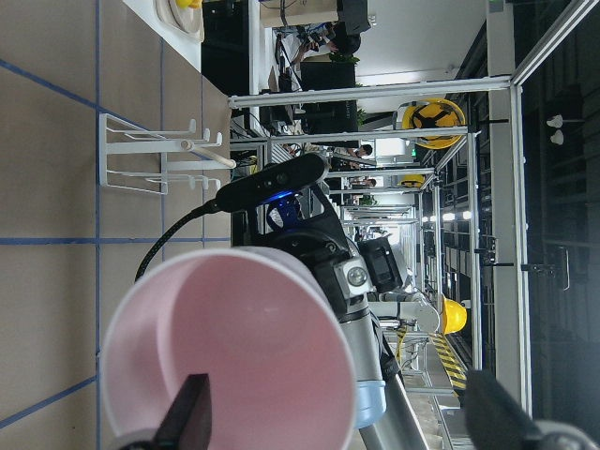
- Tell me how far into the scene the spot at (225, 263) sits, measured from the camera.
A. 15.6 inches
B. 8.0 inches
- B.
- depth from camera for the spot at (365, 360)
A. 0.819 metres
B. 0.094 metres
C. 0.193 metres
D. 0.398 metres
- D.
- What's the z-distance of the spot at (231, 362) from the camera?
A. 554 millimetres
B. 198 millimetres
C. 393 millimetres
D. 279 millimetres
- B.
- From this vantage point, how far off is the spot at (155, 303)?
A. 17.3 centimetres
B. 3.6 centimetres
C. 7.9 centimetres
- A.
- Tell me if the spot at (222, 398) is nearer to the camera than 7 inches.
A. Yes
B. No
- A.
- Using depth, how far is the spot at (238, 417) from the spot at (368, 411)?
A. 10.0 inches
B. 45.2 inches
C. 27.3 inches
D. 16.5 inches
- A.
